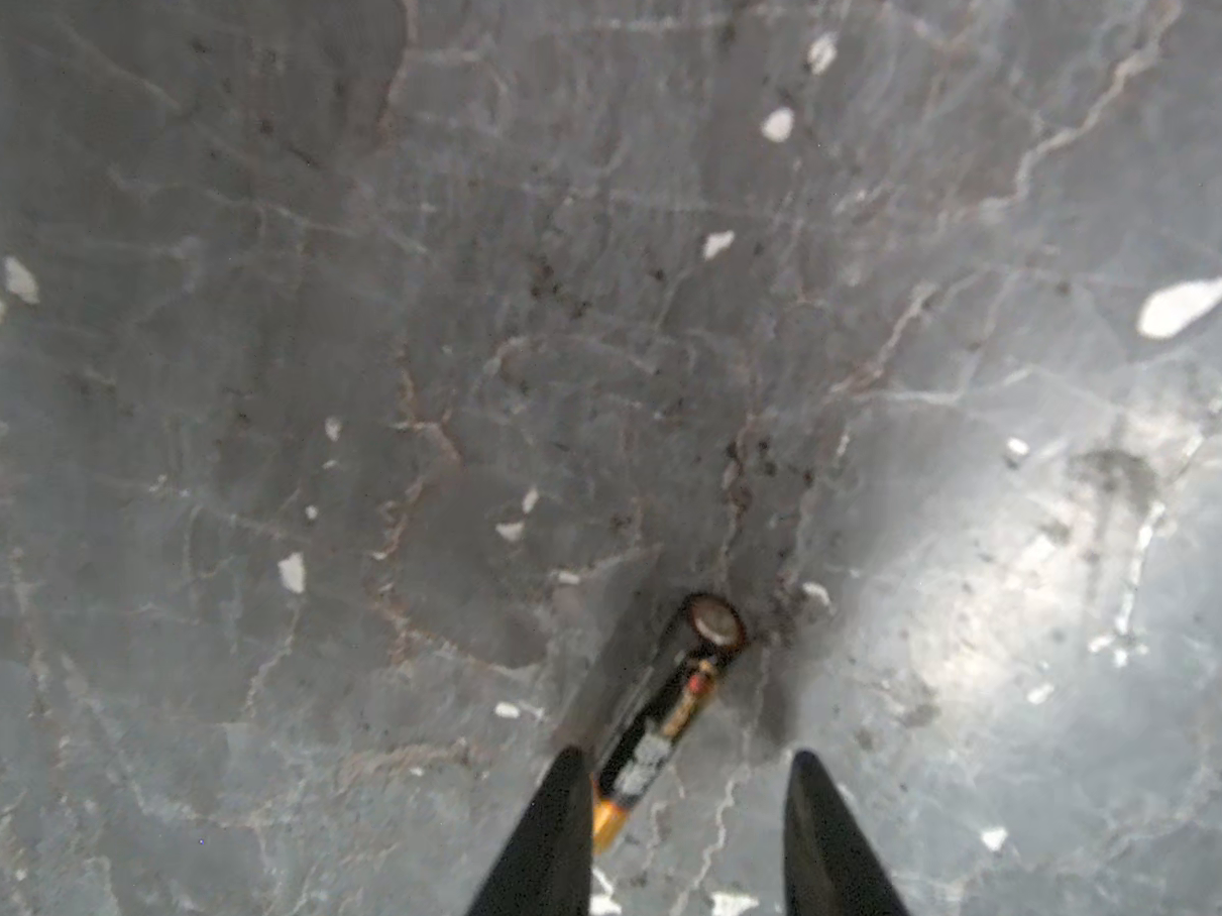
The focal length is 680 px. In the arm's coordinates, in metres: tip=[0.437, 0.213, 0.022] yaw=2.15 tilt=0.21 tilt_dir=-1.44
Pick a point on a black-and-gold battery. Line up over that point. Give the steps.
Black-and-gold battery: at (674, 700)
Spot straight below the gripper: (694, 724)
Offset right in the picture: about -0.001 m
Offset up in the picture: about 0.014 m
Picture right, in the arm's axes = (cos(yaw), sin(yaw)) = (cos(2.15), sin(2.15)) = (-0.547, 0.837)
Picture up, in the arm's axes = (-sin(yaw), cos(yaw)) = (-0.837, -0.547)
Move = offset right * picture right + offset up * picture up = -0.001 * (-0.547, 0.837) + 0.014 * (-0.837, -0.547) = (-0.011, -0.008) m
New position = tip + move = (0.437, 0.213) + (-0.011, -0.008) = (0.426, 0.205) m
Distance to move = sqrt((-0.011)^2 + (-0.008)^2) = 0.014 m
Lined up to begin with (within 0.02 m)? 0.014 < 0.02, so yes
